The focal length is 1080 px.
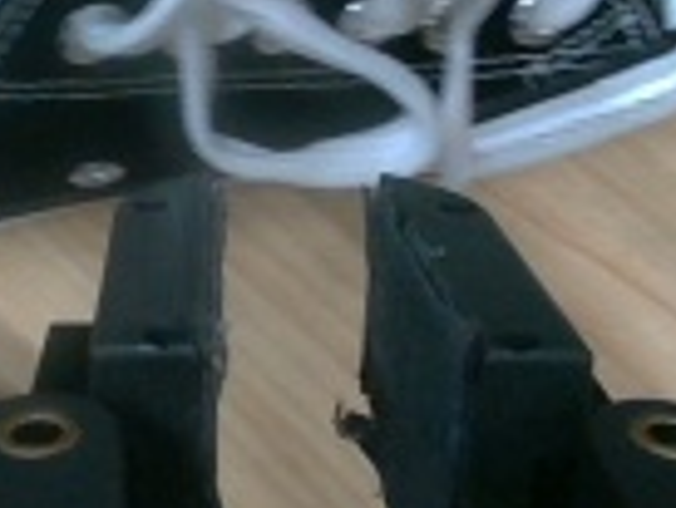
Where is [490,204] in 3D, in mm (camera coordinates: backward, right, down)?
(-222, 30, -10)

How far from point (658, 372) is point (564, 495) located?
0.146 m

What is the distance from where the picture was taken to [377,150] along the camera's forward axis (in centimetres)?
17.9

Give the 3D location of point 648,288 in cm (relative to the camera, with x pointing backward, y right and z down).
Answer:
(-22.3, 6.0, 0.7)

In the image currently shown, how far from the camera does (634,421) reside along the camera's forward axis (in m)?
0.076

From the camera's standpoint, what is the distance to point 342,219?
8.56 inches

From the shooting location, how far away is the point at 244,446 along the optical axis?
204 mm

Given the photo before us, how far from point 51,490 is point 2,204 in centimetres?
10.9

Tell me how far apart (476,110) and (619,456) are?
0.389 ft

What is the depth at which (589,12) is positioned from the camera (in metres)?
0.184

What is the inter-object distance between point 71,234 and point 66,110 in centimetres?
5.8

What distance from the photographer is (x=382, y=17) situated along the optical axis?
0.165 metres

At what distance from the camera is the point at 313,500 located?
0.203 m

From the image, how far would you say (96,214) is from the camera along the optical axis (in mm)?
210

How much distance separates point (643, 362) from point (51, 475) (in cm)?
17.1

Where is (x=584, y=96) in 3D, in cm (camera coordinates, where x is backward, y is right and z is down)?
(-19.2, 4.2, -2.7)

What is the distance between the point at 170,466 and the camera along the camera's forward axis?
7.7cm
